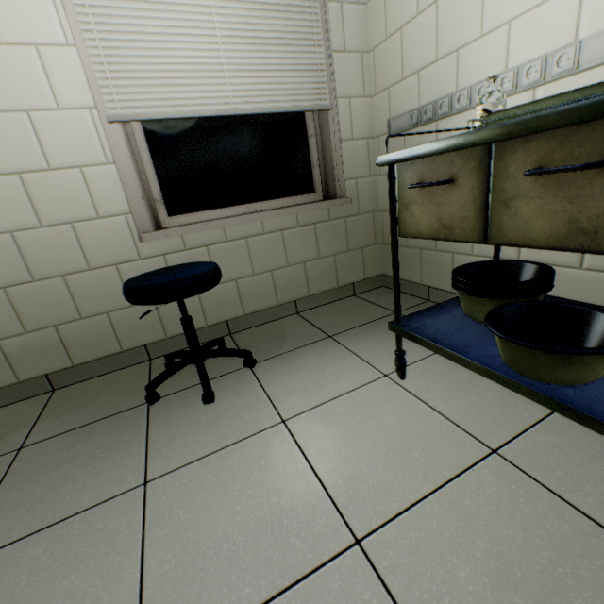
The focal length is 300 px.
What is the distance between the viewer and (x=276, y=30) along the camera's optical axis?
168 centimetres

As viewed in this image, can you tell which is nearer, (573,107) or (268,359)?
(573,107)

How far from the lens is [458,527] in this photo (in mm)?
742

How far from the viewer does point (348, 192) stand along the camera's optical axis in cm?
216

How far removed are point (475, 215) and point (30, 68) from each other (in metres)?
1.94

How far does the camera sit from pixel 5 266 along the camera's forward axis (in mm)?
1480

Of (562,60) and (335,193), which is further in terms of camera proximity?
(335,193)

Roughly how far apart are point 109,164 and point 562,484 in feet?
7.18

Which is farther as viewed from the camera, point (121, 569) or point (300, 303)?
point (300, 303)

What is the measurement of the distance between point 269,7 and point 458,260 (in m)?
1.75

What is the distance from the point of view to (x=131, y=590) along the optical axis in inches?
28.4

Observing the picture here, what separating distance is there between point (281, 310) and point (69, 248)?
1260mm

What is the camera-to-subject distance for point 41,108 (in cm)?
140

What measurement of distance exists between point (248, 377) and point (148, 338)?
0.77 meters

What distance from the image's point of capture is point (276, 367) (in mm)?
1560

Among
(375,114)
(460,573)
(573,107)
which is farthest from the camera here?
(375,114)

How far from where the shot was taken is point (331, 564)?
2.32 ft

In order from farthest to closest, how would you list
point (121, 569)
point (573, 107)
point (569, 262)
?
point (569, 262) > point (121, 569) > point (573, 107)

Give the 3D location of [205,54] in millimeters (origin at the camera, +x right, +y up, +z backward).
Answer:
(-503, 1289, -1571)

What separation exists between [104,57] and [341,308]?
1.86 metres

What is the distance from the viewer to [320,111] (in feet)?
6.55

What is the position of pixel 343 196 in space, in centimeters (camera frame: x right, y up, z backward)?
(30, 74, -213)

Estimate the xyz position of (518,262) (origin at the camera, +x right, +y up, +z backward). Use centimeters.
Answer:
(85, 15, -118)
